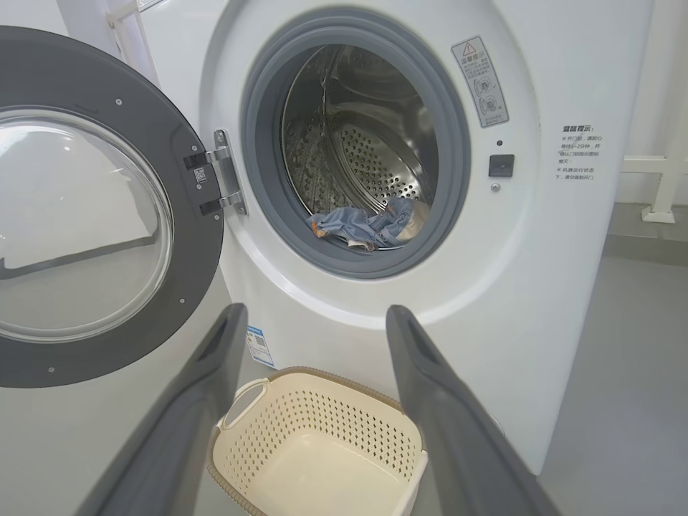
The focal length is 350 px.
Query: How far is the white railing post at column 671, row 165 from me, looking through this camera (m)? Round it.
Result: 1.00 m
Query: How far is the steel drum at column 372, row 170 from me, looking through this camera (m)? Round it.
Result: 0.83 m
Query: How far is the surface at column 368, row 327 from me, looking through this camera (m)? Round it.
Result: 0.54 m
Query: How far is the surface at column 395, row 259 from me, looking through this camera (m)? Round it.
Result: 0.48 m
Query: How far is the surface at column 497, row 310 from me, looking through this camera (m)? Round it.
Result: 0.42 m
Query: How far is the surface at column 462, row 130 from me, looking through this camera (m)? Round it.
Result: 0.38 m
Query: Which is closer to the camera if you compare the surface at column 528, row 265 and the surface at column 251, row 285?
Result: The surface at column 528, row 265
